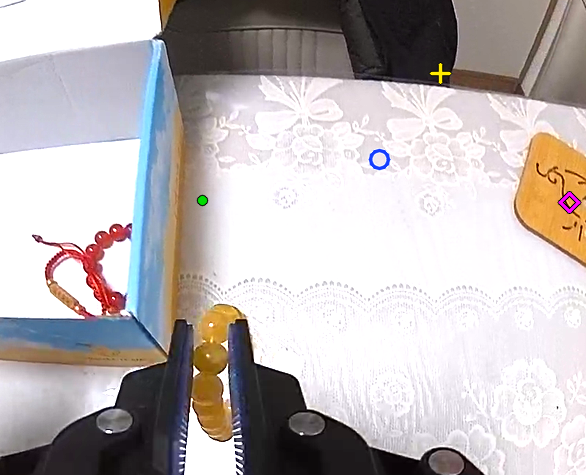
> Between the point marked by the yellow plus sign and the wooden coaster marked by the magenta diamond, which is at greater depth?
point marked by the yellow plus sign
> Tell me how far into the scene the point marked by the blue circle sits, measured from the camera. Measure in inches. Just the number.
16.5
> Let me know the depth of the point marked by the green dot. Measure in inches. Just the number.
15.4
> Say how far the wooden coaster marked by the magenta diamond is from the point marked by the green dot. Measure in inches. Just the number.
14.4
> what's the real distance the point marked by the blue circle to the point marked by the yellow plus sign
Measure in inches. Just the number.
8.2
